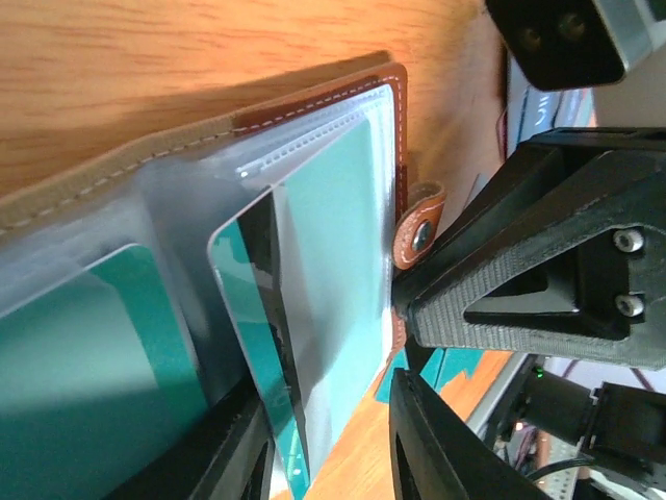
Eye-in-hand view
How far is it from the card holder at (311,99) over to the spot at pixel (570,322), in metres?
~0.107 m

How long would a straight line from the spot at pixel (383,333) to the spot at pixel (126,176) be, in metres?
~0.093 m

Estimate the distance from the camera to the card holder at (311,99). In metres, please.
~0.086 m

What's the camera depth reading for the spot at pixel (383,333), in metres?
~0.131 m

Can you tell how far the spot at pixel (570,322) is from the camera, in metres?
~0.129 m

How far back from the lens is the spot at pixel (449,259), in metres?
~0.134 m

